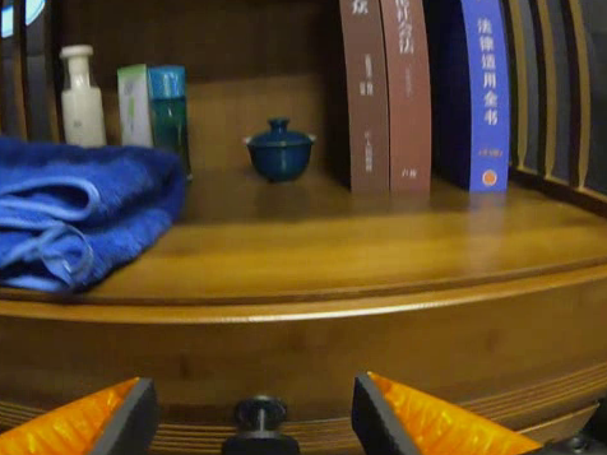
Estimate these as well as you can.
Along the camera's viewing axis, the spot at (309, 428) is 0.20 m out.
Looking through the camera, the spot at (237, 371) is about 0.19 m away.
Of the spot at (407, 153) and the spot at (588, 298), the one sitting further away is the spot at (407, 153).
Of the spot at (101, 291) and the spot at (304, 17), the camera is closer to the spot at (101, 291).
